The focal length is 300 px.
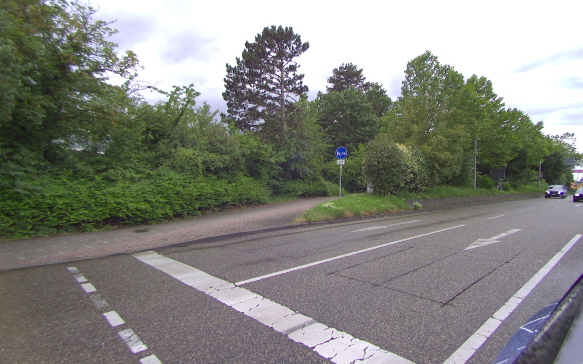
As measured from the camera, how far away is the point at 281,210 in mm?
13739

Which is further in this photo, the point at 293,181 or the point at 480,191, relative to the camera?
the point at 480,191

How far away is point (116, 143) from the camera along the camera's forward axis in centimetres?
1153

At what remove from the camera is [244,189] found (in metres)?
16.0

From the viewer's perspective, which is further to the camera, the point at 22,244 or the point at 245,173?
the point at 245,173

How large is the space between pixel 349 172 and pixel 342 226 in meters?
23.0

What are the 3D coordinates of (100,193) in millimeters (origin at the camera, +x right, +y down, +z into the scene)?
(-5625, 438, 9065)

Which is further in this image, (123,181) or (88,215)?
(123,181)

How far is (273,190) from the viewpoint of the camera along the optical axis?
22430 millimetres

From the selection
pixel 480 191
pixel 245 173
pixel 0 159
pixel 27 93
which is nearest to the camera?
pixel 0 159

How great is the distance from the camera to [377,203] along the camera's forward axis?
14154 millimetres

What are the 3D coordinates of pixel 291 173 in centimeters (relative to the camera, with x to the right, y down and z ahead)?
(29, -35, 2331)

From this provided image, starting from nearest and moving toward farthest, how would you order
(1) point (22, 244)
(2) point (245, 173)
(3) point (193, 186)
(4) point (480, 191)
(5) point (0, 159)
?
(1) point (22, 244), (5) point (0, 159), (3) point (193, 186), (2) point (245, 173), (4) point (480, 191)

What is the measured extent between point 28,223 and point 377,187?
1463 centimetres

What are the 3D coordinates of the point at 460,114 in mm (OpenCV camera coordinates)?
(12247, -4356, 21391)

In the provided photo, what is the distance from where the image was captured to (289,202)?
18699 millimetres

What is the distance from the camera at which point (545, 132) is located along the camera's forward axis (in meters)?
48.4

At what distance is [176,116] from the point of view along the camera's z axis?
51.4 ft

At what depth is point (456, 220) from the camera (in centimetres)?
1209

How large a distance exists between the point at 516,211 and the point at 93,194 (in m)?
19.6

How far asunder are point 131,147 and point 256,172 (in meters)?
6.69

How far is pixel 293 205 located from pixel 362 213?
4621 millimetres

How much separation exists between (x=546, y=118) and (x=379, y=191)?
3828 centimetres
